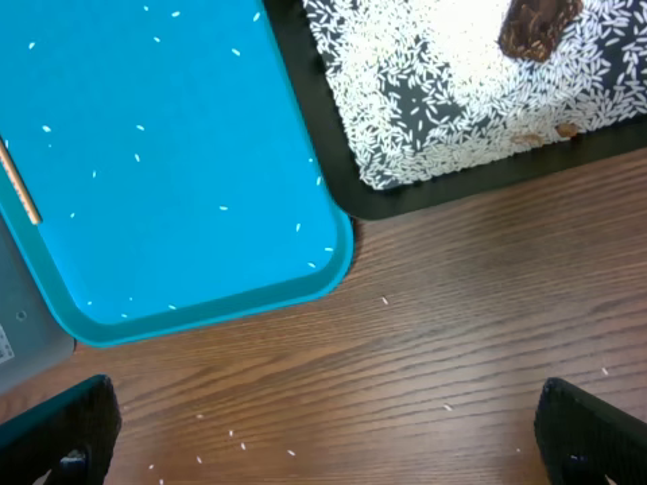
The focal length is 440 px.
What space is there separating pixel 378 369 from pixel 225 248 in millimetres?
148

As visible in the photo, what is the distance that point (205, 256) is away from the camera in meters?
0.34

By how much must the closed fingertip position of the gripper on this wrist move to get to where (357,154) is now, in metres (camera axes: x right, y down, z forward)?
(0.022, -0.091, 0.187)

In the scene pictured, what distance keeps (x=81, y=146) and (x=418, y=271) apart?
27.9 centimetres

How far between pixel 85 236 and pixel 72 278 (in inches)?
1.94

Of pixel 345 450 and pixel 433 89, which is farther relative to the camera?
pixel 345 450

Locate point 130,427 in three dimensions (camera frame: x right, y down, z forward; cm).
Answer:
(-19.6, 18.8, 44.3)

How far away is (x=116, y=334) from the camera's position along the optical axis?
388 millimetres

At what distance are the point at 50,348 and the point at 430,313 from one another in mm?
346

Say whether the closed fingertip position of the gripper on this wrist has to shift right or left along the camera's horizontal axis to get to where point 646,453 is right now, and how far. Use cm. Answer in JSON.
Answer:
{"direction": "right", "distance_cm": 4.7}

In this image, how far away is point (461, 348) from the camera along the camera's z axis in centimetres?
30.4

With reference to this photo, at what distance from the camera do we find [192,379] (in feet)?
1.30

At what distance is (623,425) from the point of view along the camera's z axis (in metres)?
0.07

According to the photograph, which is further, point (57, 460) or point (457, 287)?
point (457, 287)

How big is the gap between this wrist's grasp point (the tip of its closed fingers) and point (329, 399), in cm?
27.5

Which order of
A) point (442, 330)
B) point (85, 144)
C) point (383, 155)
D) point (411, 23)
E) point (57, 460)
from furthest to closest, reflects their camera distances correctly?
point (85, 144) > point (442, 330) > point (383, 155) > point (411, 23) > point (57, 460)

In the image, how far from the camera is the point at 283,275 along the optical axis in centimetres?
32.7

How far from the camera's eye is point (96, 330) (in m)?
0.40

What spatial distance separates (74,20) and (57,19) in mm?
16

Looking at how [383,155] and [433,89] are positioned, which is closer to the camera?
[433,89]

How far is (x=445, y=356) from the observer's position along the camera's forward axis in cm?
31.1

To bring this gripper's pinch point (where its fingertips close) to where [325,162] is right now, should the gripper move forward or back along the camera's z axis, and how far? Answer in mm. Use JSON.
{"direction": "forward", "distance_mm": 179}

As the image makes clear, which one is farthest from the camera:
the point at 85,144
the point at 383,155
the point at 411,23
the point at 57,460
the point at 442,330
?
the point at 85,144

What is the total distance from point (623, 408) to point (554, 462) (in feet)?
0.83

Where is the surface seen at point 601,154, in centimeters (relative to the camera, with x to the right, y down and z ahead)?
(14.6, -4.6, 22.7)

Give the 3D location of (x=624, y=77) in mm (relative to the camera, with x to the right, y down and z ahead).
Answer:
(157, -86, 225)

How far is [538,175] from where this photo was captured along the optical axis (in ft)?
0.78
